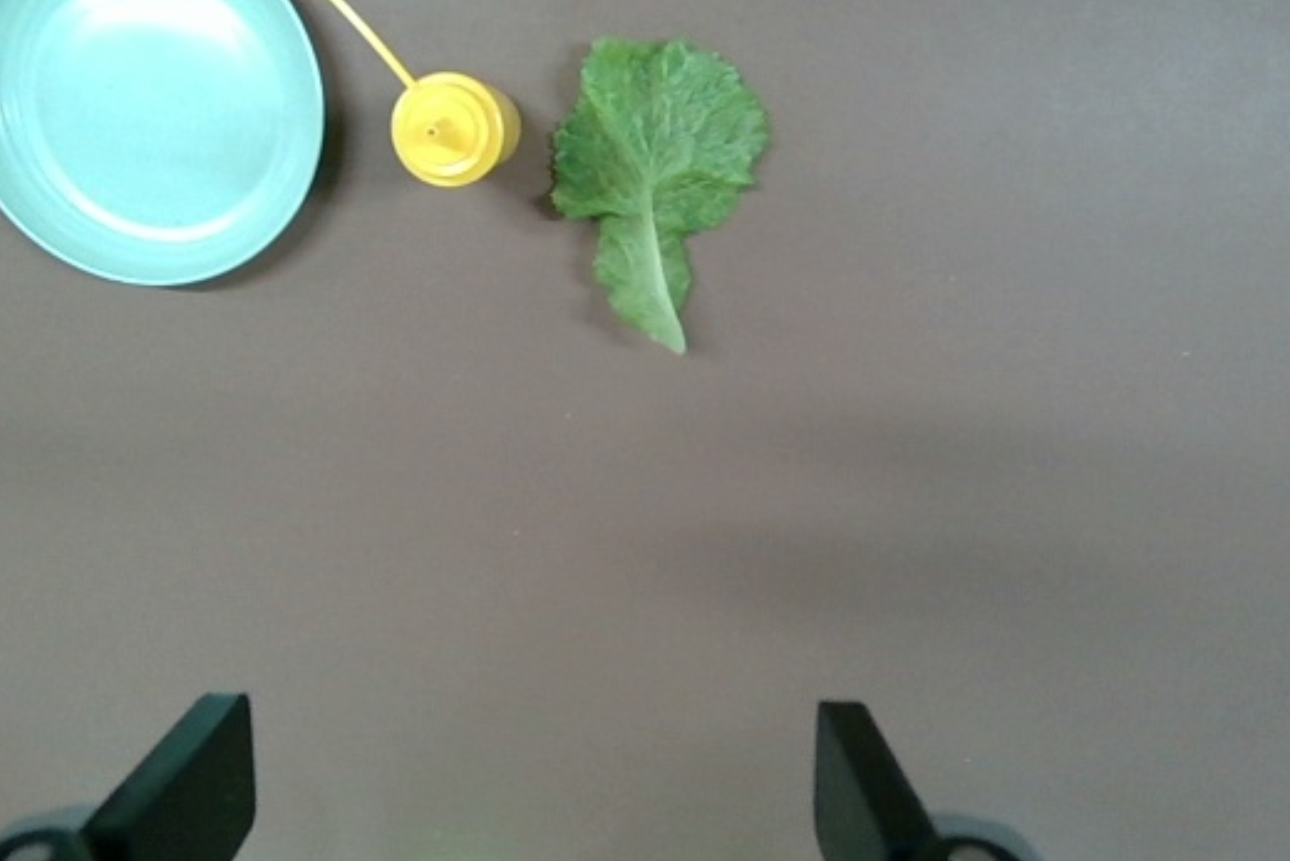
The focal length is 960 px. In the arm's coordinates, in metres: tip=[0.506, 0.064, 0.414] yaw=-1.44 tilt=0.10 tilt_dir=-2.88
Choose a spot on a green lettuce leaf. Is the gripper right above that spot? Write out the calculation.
Green lettuce leaf: at (658, 172)
Spot straight below the gripper: (572, 324)
Gap right in the image ≈ 0.049 m
Gap up in the image ≈ 0.088 m
Image right, in the arm's axes = (cos(yaw), sin(yaw)) = (cos(-1.44), sin(-1.44)) = (0.130, -0.991)
Image up, in the arm's axes = (-sin(yaw), cos(yaw)) = (0.991, 0.130)
Move = gap right × image right + gap up × image up = 0.049 × (0.130, -0.991) + 0.088 × (0.991, 0.130) = (0.094, -0.037) m
New position = tip + move = (0.506, 0.064) + (0.094, -0.037) = (0.600, 0.027) m
Length of the move = √(0.094² + (-0.037)²) = 0.101 m
Lined up (within 0.02 m)? 0.101 ≥ 0.02, so no
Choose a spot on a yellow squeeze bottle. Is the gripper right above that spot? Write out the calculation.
Yellow squeeze bottle: at (452, 130)
Spot straight below the gripper: (572, 324)
Gap right in the image ≈ -0.045 m
Gap up in the image ≈ 0.107 m
Image right, in the arm's axes = (cos(yaw), sin(yaw)) = (cos(-1.44), sin(-1.44)) = (0.130, -0.991)
Image up, in the arm's axes = (-sin(yaw), cos(yaw)) = (0.991, 0.130)
Move = gap right × image right + gap up × image up = -0.045 × (0.130, -0.991) + 0.107 × (0.991, 0.130) = (0.100, 0.059) m
New position = tip + move = (0.506, 0.064) + (0.100, 0.059) = (0.606, 0.123) m
Length of the move = √(0.100² + 0.059²) = 0.116 m
Lined up (within 0.02 m)? 0.116 ≥ 0.02, so no
